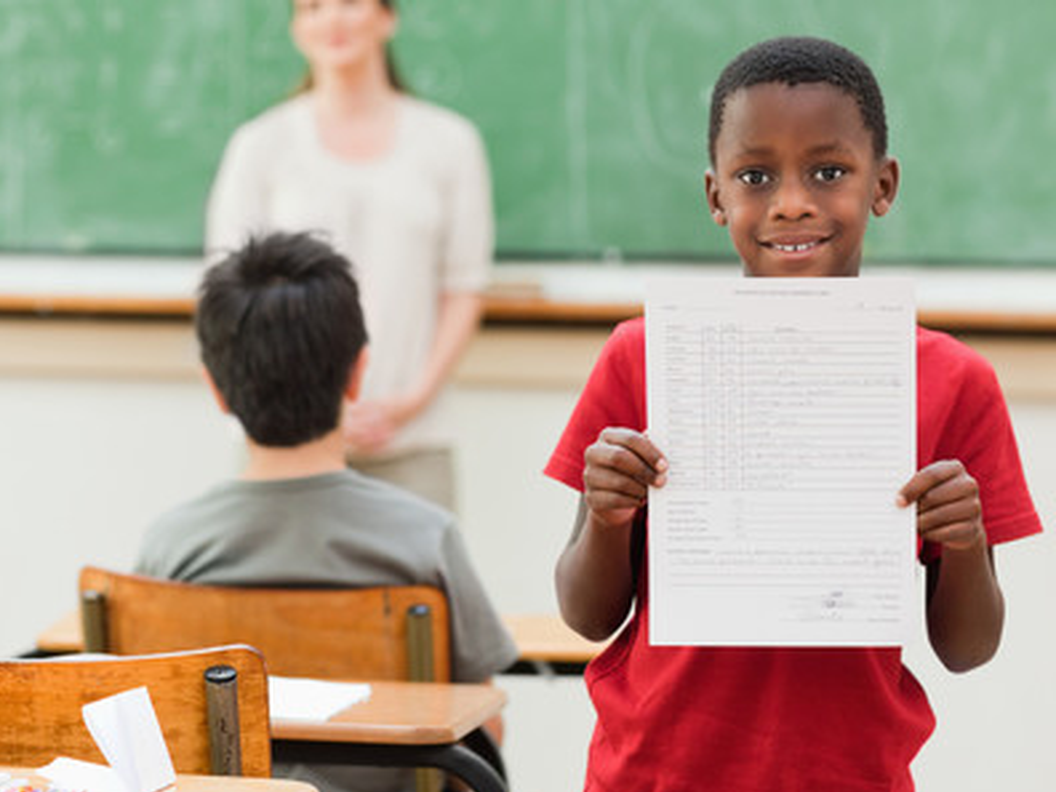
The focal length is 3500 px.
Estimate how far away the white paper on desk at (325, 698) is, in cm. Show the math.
Endpoints: (268, 690), (370, 696)
Actual size ≈ 10.7 cm
Size in pixels = sqrt((370 - 268)^2 + (696 - 690)^2) = 102 px
Distance from the camera = focal length * actual size / size in pixels = 3500 * 10.7 / 102 = 367.2 cm
